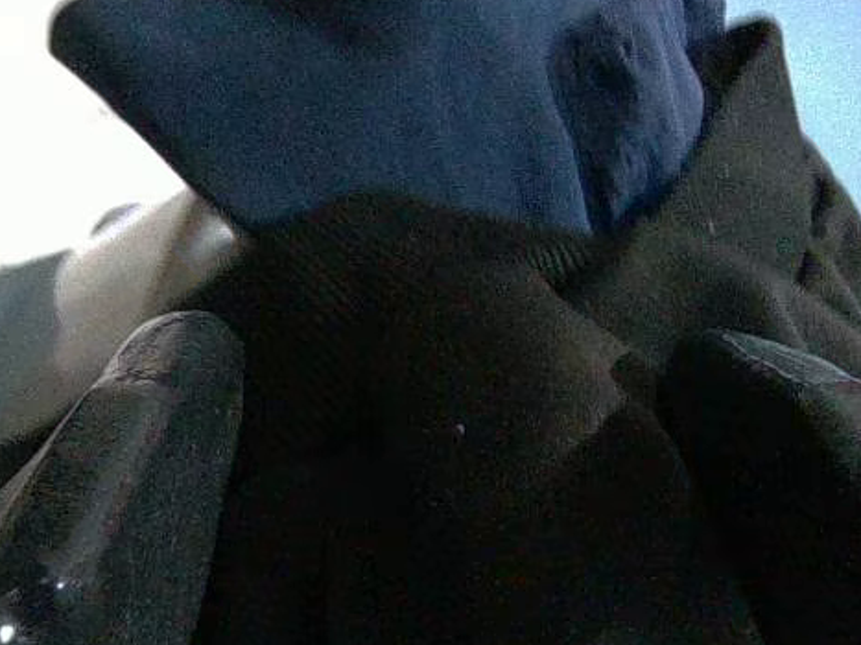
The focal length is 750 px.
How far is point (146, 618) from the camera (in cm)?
6.6
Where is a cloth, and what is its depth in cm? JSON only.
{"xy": [364, 39], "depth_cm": 15.1}
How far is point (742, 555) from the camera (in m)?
0.083
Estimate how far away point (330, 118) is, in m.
0.146
